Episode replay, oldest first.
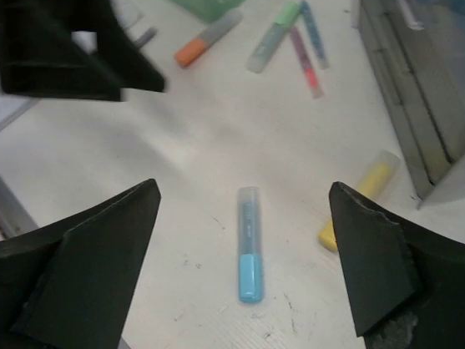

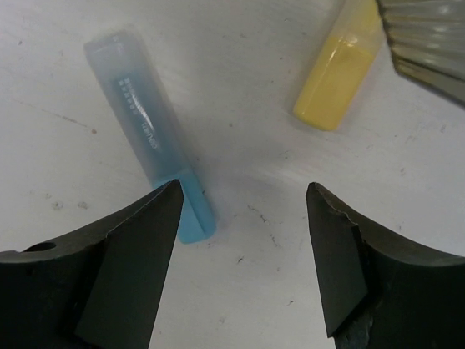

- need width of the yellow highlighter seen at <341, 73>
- 0.024 metres.
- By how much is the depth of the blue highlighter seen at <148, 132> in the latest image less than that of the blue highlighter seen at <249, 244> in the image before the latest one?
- 0.176 metres.
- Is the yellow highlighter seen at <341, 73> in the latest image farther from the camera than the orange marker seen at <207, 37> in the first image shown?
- No.
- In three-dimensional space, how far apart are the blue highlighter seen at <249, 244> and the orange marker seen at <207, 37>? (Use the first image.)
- 0.299 metres.
